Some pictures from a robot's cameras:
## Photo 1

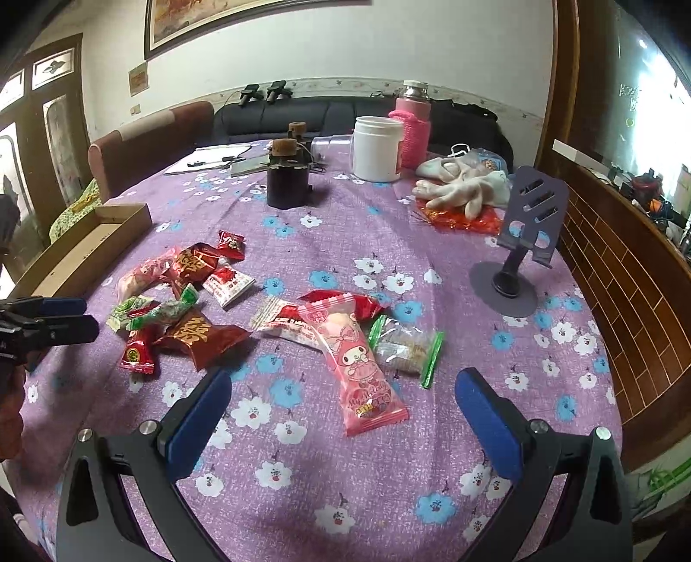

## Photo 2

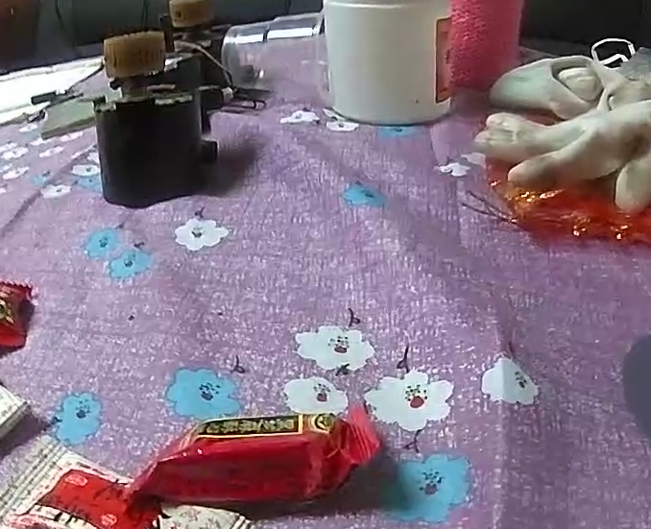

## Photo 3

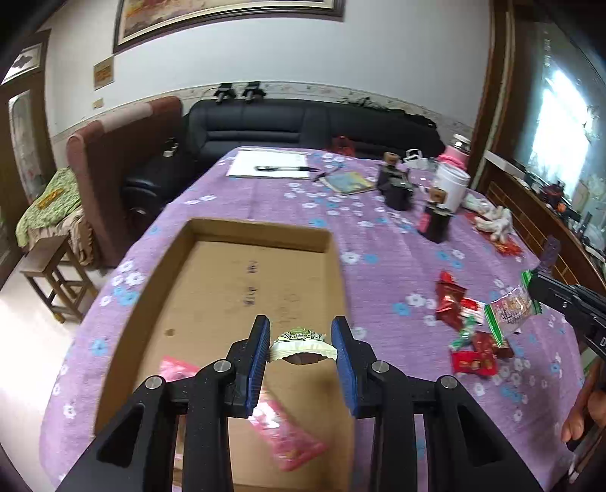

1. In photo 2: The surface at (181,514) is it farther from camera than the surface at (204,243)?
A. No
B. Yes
A
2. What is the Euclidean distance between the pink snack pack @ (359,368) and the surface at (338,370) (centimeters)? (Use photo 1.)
1.2 cm.
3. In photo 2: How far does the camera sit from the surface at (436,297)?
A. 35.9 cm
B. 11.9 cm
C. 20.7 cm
C
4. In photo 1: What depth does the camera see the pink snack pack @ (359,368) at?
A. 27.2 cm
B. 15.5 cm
B
